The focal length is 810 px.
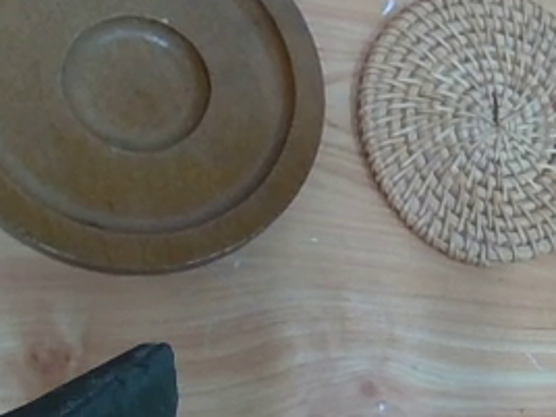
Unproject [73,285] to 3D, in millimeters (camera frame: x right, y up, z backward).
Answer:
(-56, -22, -236)

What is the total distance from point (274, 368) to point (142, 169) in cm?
6.9

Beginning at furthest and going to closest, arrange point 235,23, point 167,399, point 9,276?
point 235,23
point 9,276
point 167,399

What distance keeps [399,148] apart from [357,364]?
7.1 cm

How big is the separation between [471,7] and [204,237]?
0.126m

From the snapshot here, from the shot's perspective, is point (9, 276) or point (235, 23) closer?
point (9, 276)

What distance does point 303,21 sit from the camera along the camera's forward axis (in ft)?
0.850

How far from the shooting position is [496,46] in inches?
11.04

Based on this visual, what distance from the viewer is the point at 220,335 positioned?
0.794 ft

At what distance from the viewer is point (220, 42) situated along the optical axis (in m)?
0.253

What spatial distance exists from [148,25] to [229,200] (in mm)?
56

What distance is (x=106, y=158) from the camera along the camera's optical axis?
0.238m

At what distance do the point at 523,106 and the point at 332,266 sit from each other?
0.295 feet

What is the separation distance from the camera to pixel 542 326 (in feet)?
0.878

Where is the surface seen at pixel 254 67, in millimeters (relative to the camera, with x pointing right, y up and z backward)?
(-6, 42, -254)

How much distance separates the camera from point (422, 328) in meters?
0.257

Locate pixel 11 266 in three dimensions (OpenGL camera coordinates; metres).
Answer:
(-0.071, -0.016, -0.233)

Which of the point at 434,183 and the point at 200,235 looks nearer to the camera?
the point at 200,235

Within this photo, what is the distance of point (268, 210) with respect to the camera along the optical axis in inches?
9.64

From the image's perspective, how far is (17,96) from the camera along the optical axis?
235 mm

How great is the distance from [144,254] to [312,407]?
0.067m

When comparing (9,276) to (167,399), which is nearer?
(167,399)

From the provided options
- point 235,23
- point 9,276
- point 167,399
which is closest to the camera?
point 167,399
